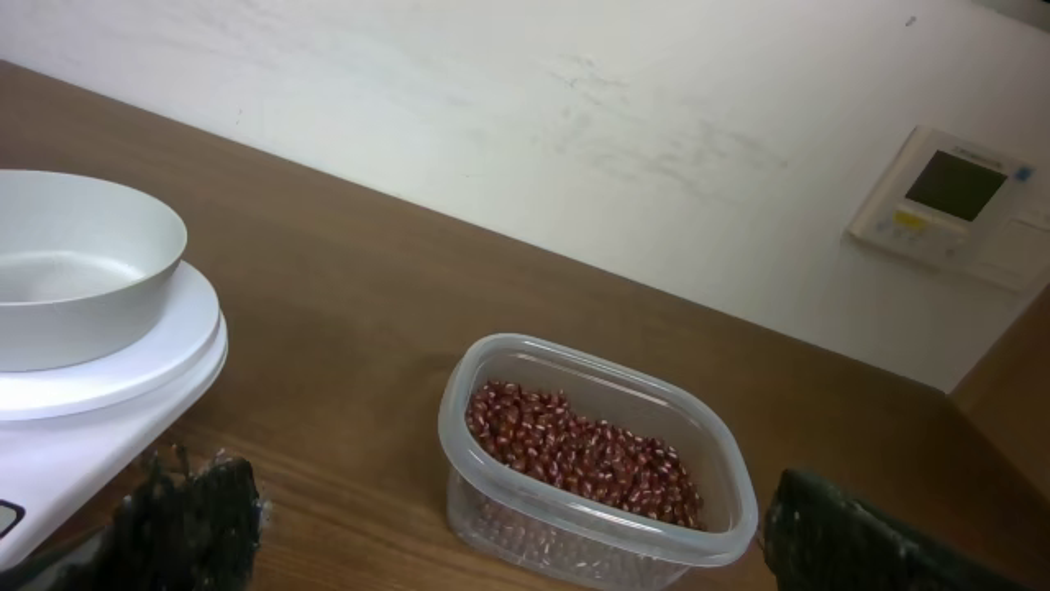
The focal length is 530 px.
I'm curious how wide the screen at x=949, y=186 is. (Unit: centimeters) 5.4 cm.
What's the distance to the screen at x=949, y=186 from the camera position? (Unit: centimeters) 54.5 cm.
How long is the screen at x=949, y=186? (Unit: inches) 3.1 in.
